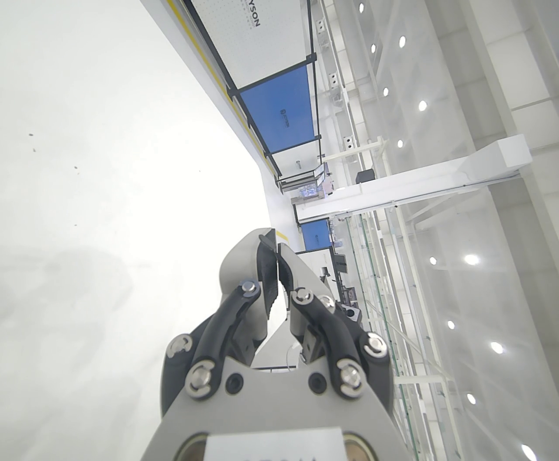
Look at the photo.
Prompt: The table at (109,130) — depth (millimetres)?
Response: 198mm.

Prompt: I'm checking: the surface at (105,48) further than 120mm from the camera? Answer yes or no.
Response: Yes.

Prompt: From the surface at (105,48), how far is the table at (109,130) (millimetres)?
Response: 99mm.

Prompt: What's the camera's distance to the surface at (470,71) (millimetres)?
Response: 2962mm.

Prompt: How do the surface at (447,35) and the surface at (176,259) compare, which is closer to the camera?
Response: The surface at (176,259).

